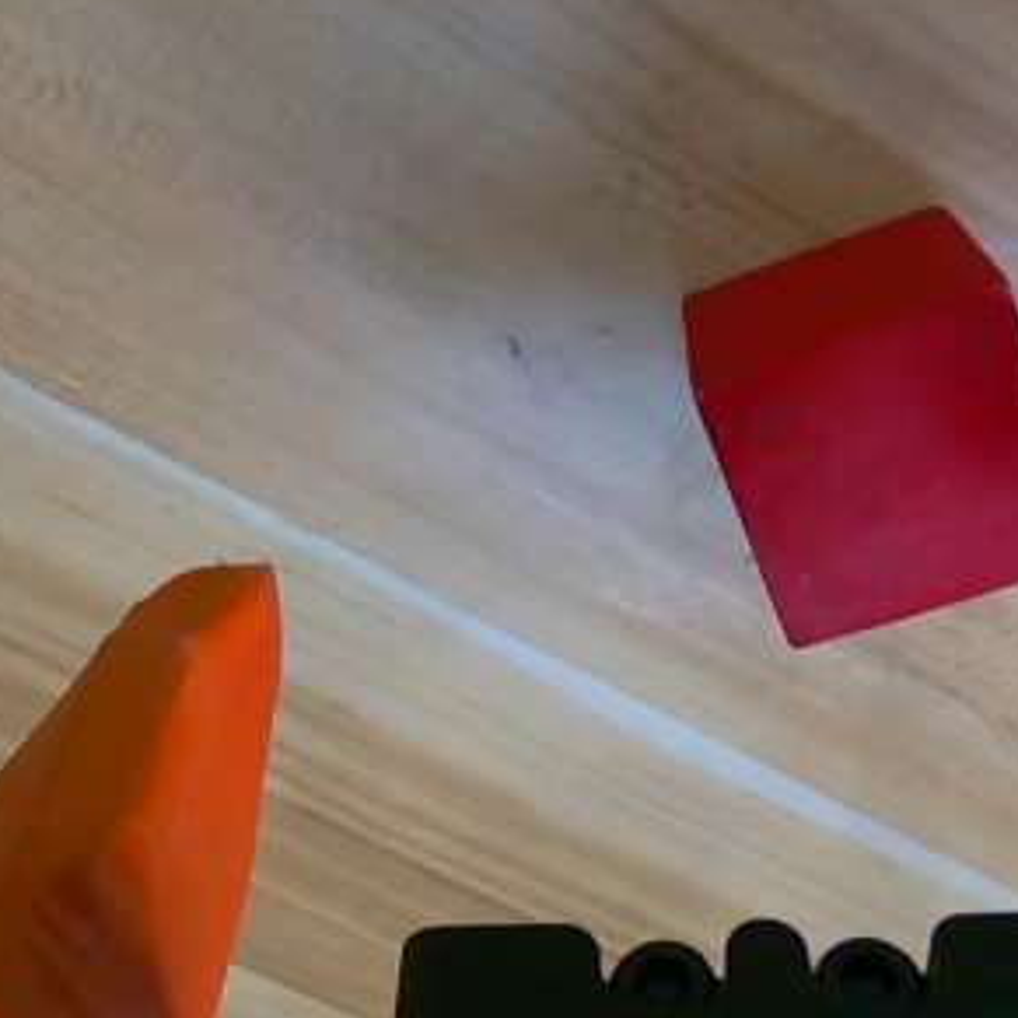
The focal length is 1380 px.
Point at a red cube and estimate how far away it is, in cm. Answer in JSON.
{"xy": [865, 393], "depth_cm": 16.6}
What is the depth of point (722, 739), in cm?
23.8
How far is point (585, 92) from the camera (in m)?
0.19
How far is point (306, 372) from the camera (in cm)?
21.1
